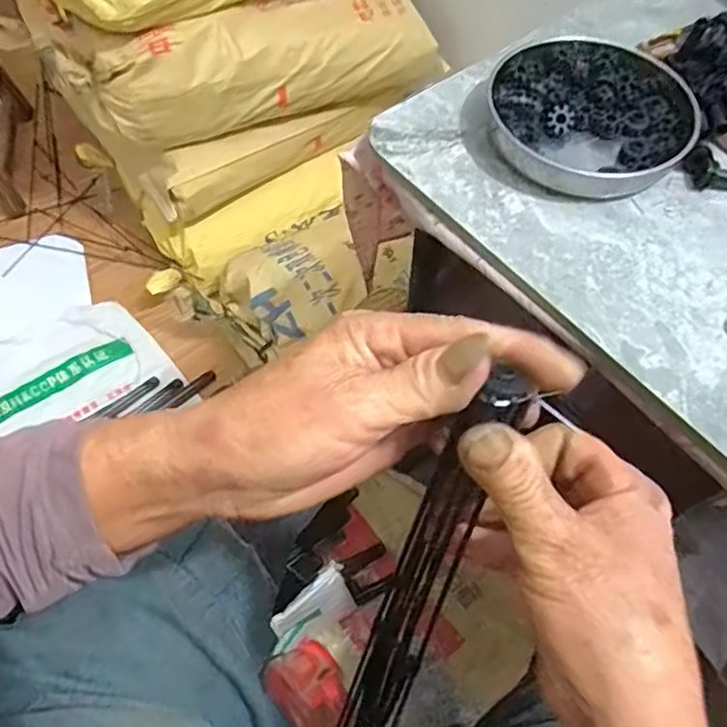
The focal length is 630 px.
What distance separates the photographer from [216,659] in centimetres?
45.0

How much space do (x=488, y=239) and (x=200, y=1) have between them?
0.795 meters

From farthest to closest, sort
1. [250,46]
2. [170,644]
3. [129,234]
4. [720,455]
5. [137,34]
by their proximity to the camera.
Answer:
[129,234] > [250,46] > [137,34] > [170,644] > [720,455]

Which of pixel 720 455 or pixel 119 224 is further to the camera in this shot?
pixel 119 224

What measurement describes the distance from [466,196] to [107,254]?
1.205 meters

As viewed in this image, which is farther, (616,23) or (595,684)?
(616,23)

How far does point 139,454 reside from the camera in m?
0.236

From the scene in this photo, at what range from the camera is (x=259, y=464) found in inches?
8.70

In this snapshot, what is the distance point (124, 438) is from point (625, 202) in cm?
35.1

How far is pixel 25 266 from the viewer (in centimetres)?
141.5

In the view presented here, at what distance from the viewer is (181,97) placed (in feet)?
3.347

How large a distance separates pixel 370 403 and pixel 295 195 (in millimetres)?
1171

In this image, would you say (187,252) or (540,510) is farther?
(187,252)

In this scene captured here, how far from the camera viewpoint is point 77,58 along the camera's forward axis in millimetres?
998

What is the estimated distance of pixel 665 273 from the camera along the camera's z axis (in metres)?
0.394

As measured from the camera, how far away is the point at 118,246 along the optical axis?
143.5cm

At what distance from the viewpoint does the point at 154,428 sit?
239 millimetres

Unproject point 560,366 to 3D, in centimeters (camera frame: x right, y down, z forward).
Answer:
(6.8, 0.1, 21.7)

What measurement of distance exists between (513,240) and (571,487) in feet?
0.678

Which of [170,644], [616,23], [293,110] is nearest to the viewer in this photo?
[170,644]

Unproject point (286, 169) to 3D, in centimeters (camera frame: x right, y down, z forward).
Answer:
(-15.7, -39.7, 128.3)

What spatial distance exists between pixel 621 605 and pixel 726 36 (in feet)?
1.537

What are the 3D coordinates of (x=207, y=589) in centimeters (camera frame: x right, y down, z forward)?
(-11.3, 16.4, 45.5)
